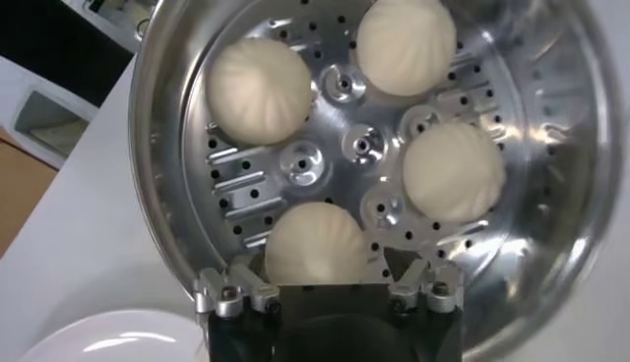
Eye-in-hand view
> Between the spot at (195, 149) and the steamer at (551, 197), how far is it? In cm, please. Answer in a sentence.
The distance of the steamer at (551, 197) from the spot at (195, 149) is about 26.7 centimetres.
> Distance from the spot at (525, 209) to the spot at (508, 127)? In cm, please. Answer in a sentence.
From the spot at (508, 127) to the spot at (525, 209) it is 6.8 centimetres.
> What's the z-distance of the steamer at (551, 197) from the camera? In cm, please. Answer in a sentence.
Relative to the camera, the steamer at (551, 197) sits at a depth of 23.6 centimetres.
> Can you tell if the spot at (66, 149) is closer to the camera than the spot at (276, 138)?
no
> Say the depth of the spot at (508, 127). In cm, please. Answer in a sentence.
The picture puts the spot at (508, 127) at a depth of 26.5 centimetres.
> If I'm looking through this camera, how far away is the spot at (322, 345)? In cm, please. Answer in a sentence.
Measured from the camera, the spot at (322, 345) is 12.3 centimetres away.
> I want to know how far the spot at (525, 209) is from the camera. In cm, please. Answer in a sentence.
The distance from the camera to the spot at (525, 209) is 25.5 centimetres.
